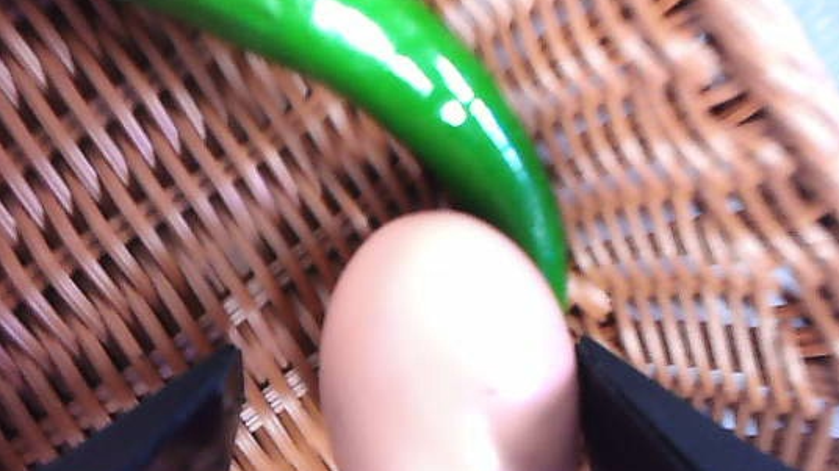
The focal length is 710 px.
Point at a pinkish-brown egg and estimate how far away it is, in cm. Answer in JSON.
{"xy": [446, 393], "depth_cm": 10.2}
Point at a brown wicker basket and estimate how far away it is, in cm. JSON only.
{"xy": [133, 207], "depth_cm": 13.2}
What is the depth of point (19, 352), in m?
0.13
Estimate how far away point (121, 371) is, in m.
0.13
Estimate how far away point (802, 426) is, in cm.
13.7
